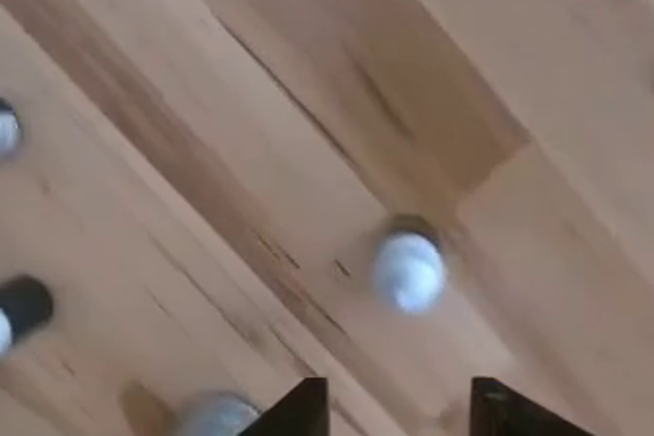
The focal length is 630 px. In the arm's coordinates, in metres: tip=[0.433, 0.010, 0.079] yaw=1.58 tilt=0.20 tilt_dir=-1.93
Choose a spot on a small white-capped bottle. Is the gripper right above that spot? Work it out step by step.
Small white-capped bottle: at (405, 267)
Going straight down, the gripper lands at: (424, 320)
Gap right in the image: about -0.004 m
Gap up in the image: about 0.014 m
Image right, in the arm's axes = (cos(yaw), sin(yaw)) = (cos(1.58), sin(1.58)) = (-0.009, 1.000)
Image up, in the arm's axes = (-sin(yaw), cos(yaw)) = (-1.000, -0.009)
Move = gap right * image right + gap up * image up = -0.004 * (-0.009, 1.000) + 0.014 * (-1.000, -0.009) = (-0.014, -0.004) m
Target = tip + move = (0.433, 0.010) + (-0.014, -0.004) = (0.419, 0.006) m
Distance to move = sqrt((-0.014)^2 + (-0.004)^2) = 0.015 m
Lined up (within 0.02 m)? 0.015 < 0.02, so yes
